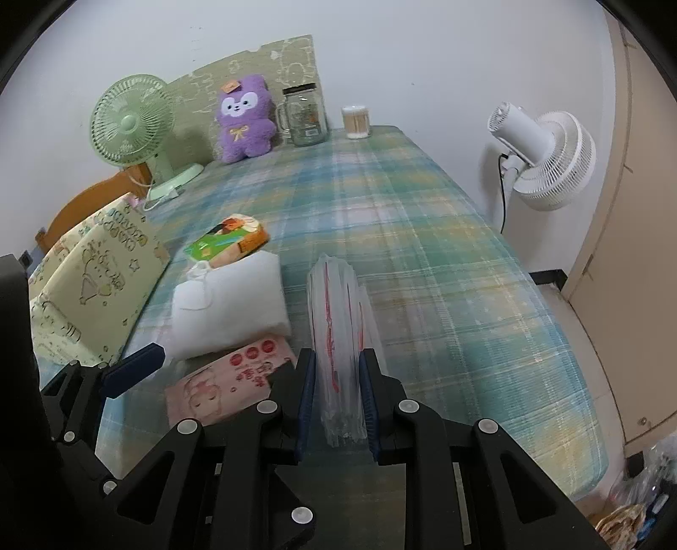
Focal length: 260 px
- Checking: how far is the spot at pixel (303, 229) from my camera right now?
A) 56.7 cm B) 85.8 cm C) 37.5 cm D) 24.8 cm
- D
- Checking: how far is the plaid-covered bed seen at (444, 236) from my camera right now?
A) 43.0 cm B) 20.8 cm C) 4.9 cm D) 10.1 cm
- B
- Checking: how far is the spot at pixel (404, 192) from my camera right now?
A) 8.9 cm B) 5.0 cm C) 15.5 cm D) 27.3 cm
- D
